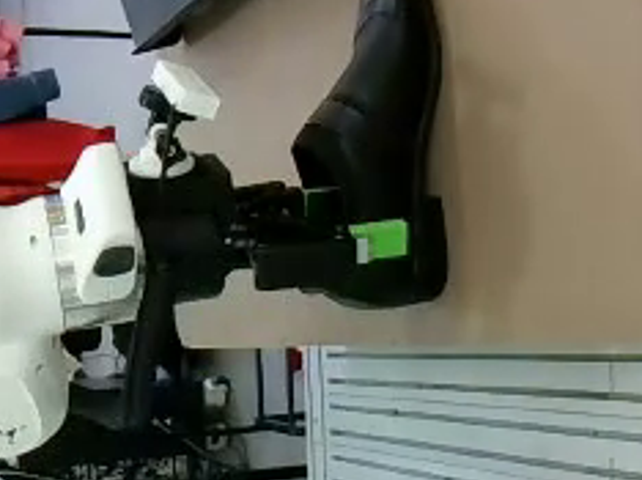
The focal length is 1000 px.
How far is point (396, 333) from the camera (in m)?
0.774
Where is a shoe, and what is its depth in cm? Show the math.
Location: (366, 138)
Edges: (304, 125), (431, 122)
Span in the image = √((431 − 304)² + (125 − 122)²) = 127 px
Actual span ≈ 9.1 cm
Depth = focal length × actual span ÷ span in the image = 1000 × 9.1 ÷ 127 = 71.7 cm
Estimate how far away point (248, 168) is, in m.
0.998
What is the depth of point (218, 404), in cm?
343.5
